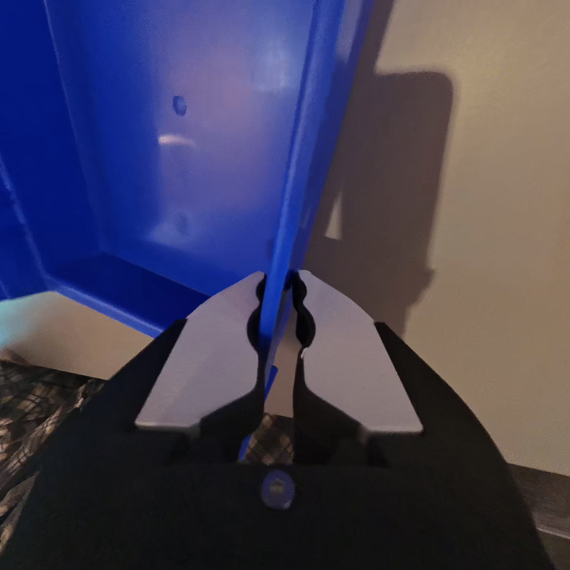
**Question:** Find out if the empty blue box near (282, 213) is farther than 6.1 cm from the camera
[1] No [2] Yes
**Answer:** [2] Yes

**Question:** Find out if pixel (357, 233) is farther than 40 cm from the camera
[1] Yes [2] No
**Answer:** [2] No

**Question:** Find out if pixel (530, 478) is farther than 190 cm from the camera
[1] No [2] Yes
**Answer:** [1] No

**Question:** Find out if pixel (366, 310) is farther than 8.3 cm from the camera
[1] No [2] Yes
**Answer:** [2] Yes

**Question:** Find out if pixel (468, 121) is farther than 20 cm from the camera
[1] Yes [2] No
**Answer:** [2] No

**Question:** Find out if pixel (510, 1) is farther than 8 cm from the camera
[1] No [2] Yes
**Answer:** [2] Yes

